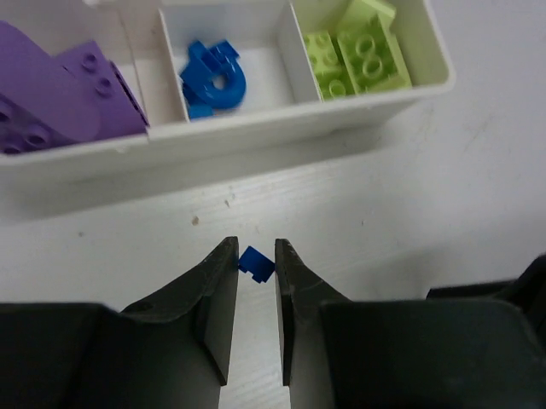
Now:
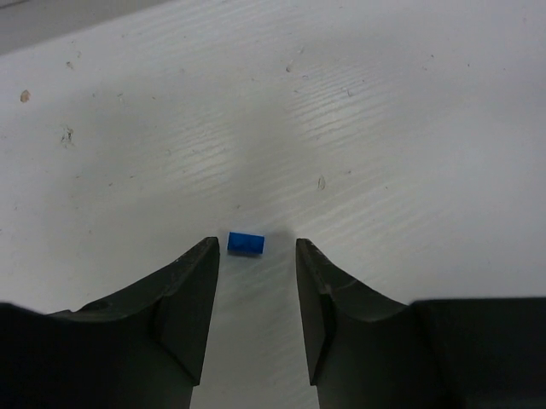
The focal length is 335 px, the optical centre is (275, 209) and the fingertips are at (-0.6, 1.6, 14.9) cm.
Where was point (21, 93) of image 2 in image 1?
[193, 218]
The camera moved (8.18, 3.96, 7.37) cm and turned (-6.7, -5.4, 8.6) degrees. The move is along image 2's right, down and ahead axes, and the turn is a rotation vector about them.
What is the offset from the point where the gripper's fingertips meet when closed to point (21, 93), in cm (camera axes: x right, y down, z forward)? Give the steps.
In image 1: (193, 218)
Lens distortion: small
With the camera's turn undone = (193, 218) rotated by (6.7, 5.4, -8.6) degrees = (225, 189)
Shift in x = 225 - 21 = 204 px
Pixels from centre = 225 - 275 = -50 px
Depth = (focal length * move right - pixels from centre * move ahead) / shift = (335 * 8.18 - (-50) * 7.37) / 204 = (2740.3 - (-368.5)) / 204 = 3108.8 / 204 = 15.2 cm
Right of the camera ≈ -11.7 cm
Down from the camera ≈ -5.3 cm
From the fingertips = (right, down, depth) - fingertips = (-11.7, -5.3, 15.2) - (-0.6, 1.6, 14.9) = (-11.1, -6.9, 0.3) cm
Between the fingers? no
